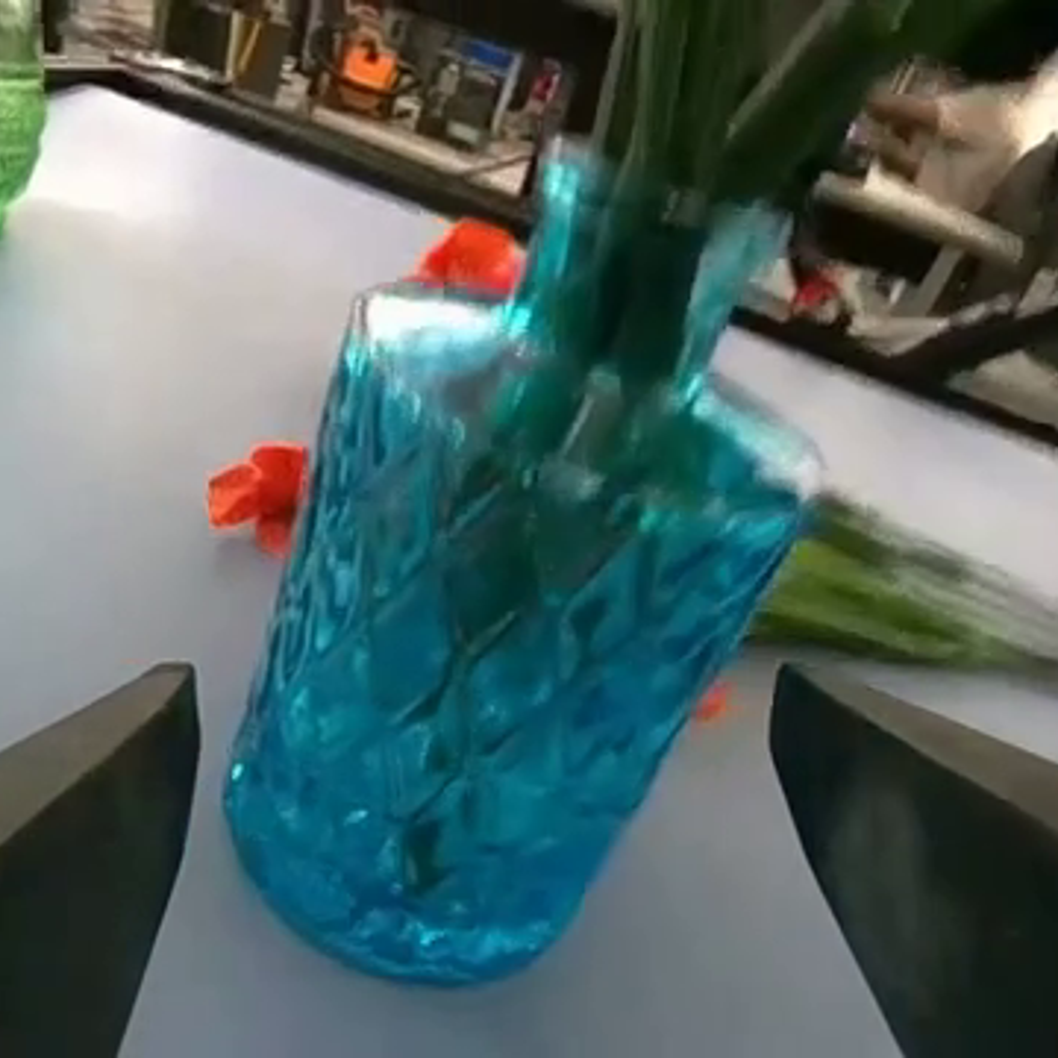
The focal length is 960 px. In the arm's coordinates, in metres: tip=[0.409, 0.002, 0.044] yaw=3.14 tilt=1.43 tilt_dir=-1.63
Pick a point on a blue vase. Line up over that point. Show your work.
Blue vase: at (556, 498)
Where the gripper would land: (493, 704)
Error right in the image: about -0.002 m
Error up in the image: about 0.004 m
Image right, in the arm's axes = (cos(yaw), sin(yaw)) = (cos(3.14), sin(3.14)) = (-1.000, 0.002)
Image up, in the arm's axes = (-sin(yaw), cos(yaw)) = (-0.002, -1.000)
Move = error right * image right + error up * image up = -0.002 * (-1.000, 0.002) + 0.004 * (-0.002, -1.000) = (0.002, -0.004) m
Target = tip + move = (0.409, 0.002) + (0.002, -0.004) = (0.411, -0.002) m
Distance to move = sqrt(0.002^2 + (-0.004)^2) = 0.004 m
Lined up to begin with (within 0.02 m)? 0.004 < 0.02, so yes
